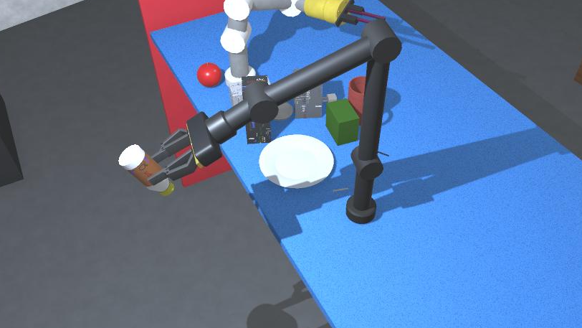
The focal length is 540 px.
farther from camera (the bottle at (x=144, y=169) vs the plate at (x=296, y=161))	The plate
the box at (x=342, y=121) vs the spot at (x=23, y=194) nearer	The box at (x=342, y=121)
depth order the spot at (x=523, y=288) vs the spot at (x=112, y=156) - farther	The spot at (x=112, y=156)
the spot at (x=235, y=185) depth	2.49m
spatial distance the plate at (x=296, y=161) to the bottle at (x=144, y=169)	0.52m
